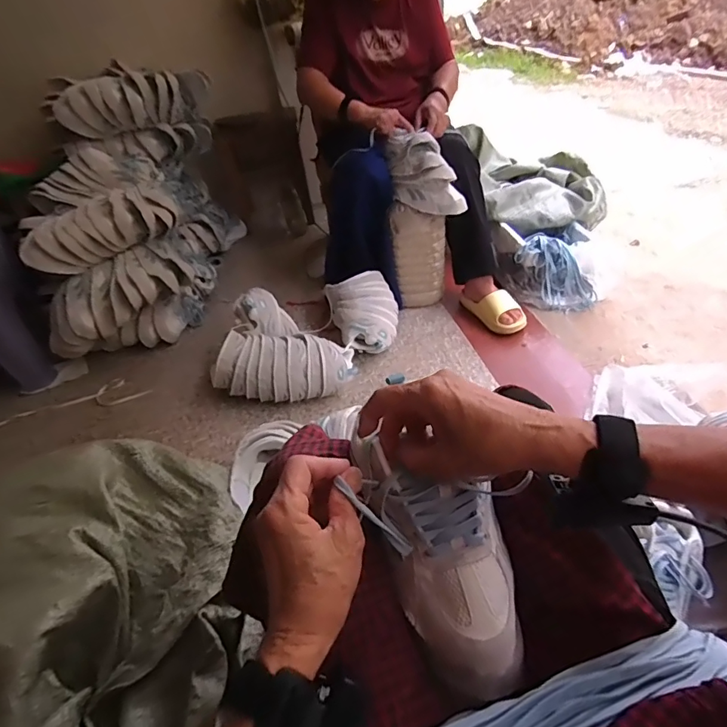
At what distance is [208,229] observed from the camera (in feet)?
5.645

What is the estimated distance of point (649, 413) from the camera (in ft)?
3.066

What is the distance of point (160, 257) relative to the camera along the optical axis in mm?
1311

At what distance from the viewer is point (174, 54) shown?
5.305 ft

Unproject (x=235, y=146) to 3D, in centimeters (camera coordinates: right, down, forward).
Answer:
(-48.1, -81.6, 170.9)

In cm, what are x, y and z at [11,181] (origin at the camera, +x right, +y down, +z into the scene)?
(-106.0, -54.9, 136.9)

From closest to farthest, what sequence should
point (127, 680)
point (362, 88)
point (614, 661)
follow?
point (614, 661)
point (127, 680)
point (362, 88)

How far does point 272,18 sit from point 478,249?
106.8cm

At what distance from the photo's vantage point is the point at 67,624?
548 mm

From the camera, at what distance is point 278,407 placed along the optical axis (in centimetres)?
114.0

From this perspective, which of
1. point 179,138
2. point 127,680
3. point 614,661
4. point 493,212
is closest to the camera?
point 614,661

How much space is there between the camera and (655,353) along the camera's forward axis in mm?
1185

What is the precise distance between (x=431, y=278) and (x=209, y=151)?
3.408 ft

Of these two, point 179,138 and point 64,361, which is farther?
point 179,138

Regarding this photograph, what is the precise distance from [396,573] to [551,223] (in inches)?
51.32

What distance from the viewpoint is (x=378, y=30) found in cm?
122.7

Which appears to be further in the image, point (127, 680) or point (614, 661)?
point (127, 680)

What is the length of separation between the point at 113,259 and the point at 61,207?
218 mm

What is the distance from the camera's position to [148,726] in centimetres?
55.5

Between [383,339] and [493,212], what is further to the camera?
[493,212]

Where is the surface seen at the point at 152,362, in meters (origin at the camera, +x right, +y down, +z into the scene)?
(-0.624, -0.004, 1.345)

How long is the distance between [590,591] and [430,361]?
0.868m

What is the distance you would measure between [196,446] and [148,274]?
0.537 m
